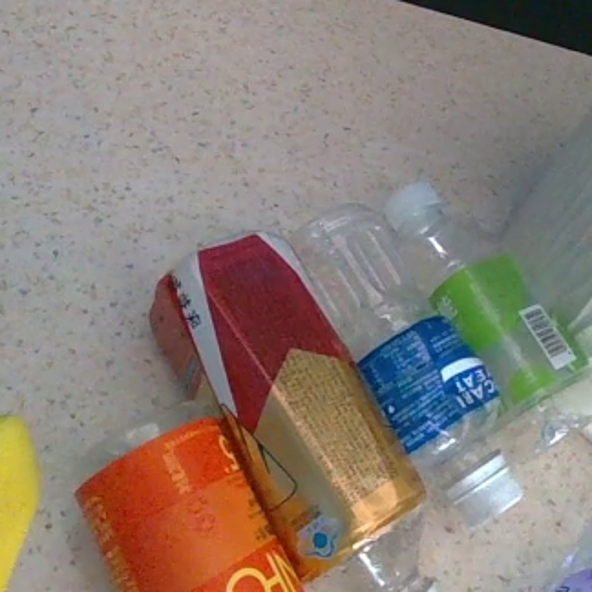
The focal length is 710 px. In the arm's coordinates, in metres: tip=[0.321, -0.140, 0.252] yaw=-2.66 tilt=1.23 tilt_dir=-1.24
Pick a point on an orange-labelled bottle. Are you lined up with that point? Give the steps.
Orange-labelled bottle: pixel (183, 570)
Going straight down, the gripper lands: below the picture
Offset right in the picture ≈ 0.003 m
Offset up in the picture ≈ 0.028 m
Picture right, in the arm's axes = (cos(yaw), sin(yaw)) = (cos(-2.66), sin(-2.66)) = (-0.886, -0.463)
Picture up, in the arm's axes = (-sin(yaw), cos(yaw)) = (0.463, -0.886)
Move = offset right × picture right + offset up × picture up = 0.003 × (-0.886, -0.463) + 0.028 × (0.463, -0.886) = (0.010, -0.026) m
Target = tip + move = (0.321, -0.140) + (0.010, -0.026) = (0.331, -0.166) m
Length of the move = √(0.010² + (-0.026)²) = 0.028 m
Lined up (within 0.02 m)? 0.028 ≥ 0.02, so no
